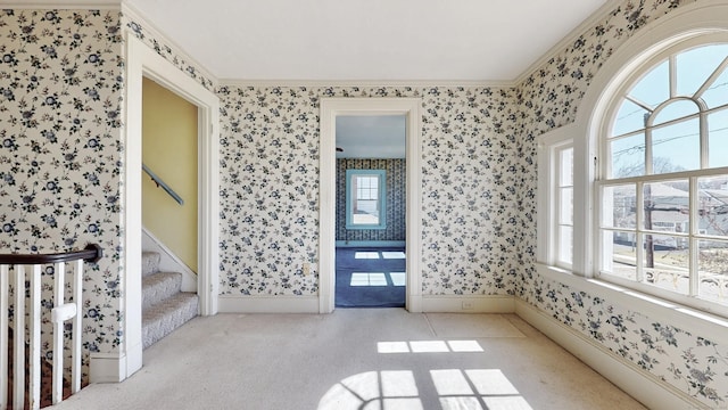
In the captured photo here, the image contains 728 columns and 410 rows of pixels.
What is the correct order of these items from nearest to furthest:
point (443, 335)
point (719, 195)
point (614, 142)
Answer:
point (719, 195)
point (614, 142)
point (443, 335)

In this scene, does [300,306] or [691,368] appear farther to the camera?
[300,306]

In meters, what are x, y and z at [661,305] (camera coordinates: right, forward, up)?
(1.61, 1.56, -0.54)

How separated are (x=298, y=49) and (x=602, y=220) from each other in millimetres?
2695

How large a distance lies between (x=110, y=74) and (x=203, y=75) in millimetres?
1002

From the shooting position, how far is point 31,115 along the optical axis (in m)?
1.86

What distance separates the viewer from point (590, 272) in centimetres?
210

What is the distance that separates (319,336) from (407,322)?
0.87m

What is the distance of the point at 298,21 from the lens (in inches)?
81.0

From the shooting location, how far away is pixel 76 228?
73.9 inches

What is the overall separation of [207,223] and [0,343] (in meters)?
1.50

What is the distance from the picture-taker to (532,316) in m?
2.73

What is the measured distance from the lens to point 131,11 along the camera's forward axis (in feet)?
6.41

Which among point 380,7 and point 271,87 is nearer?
point 380,7

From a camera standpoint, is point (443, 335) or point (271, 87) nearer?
point (443, 335)

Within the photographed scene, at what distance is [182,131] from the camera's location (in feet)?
9.93

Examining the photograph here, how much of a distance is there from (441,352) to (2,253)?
3.03m

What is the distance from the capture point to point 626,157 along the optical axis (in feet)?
6.28

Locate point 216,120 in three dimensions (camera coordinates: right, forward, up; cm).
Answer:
(-154, 301, 89)

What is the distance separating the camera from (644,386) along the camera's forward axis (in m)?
1.67

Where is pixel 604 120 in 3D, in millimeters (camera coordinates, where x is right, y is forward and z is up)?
(1704, 2041, 600)

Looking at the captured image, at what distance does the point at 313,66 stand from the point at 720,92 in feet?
8.88

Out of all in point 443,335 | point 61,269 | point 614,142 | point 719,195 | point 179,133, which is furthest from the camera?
point 179,133
